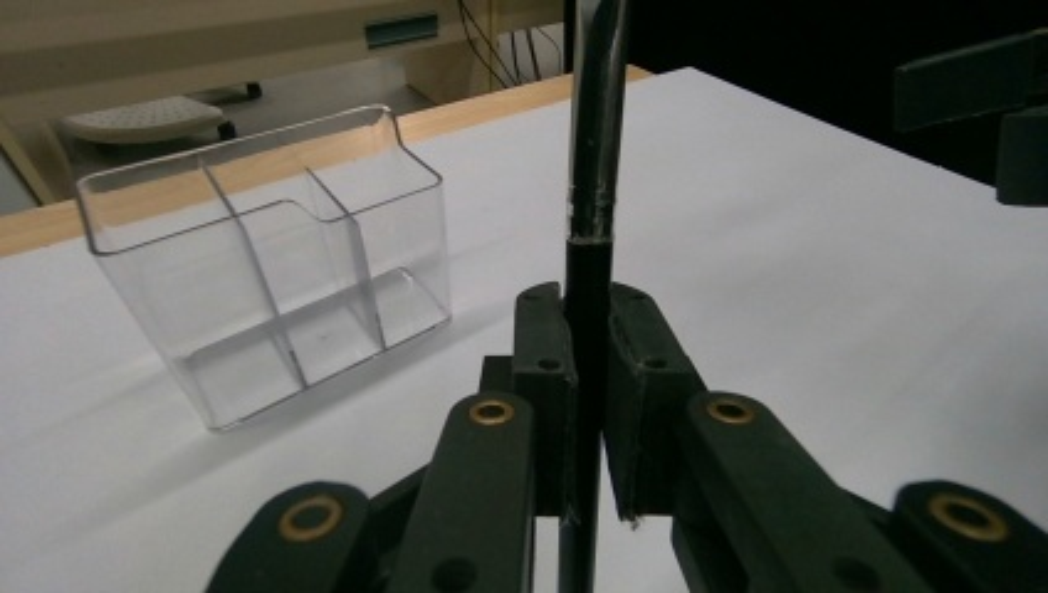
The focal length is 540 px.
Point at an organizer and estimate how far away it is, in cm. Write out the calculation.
Location: (265, 260)
Endpoints: (132, 313), (431, 170)
Span in pixels = √((431 - 132)² + (313 - 170)²) = 331 px
Real span ≈ 12.8 cm
Depth = focal length · real span / span in pixels = 540 · 12.8 / 331 = 20.9 cm
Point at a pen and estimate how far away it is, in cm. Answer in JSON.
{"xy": [589, 285], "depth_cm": 8.2}
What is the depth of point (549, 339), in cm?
8.1
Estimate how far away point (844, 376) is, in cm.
27.1
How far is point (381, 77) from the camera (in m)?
2.16
